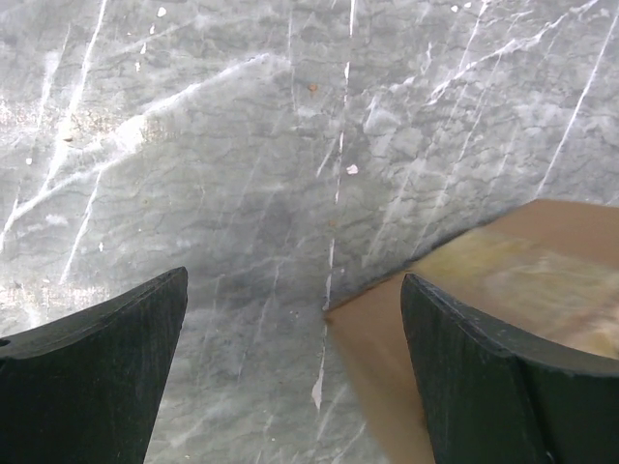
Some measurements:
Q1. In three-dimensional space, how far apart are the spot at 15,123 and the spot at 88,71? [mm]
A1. 40

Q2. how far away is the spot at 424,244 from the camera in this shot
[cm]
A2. 24.9

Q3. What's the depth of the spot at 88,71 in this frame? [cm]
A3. 17.8

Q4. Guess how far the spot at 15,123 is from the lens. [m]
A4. 0.171

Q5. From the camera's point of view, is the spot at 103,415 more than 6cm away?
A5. yes

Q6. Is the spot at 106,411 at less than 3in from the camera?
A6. no

